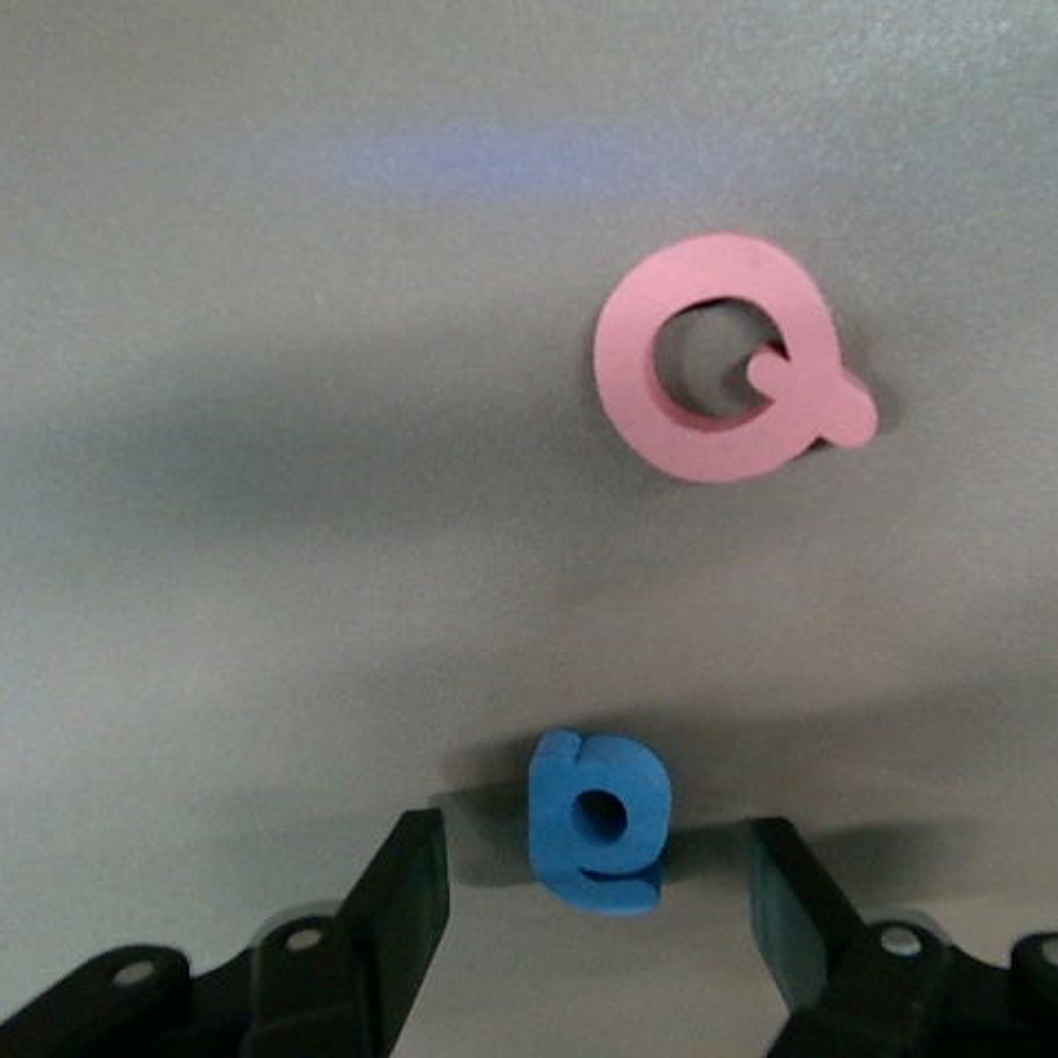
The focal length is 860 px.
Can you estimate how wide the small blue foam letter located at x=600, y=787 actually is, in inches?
0.9 inches
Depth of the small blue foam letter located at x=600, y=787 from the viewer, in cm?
13.8 centimetres
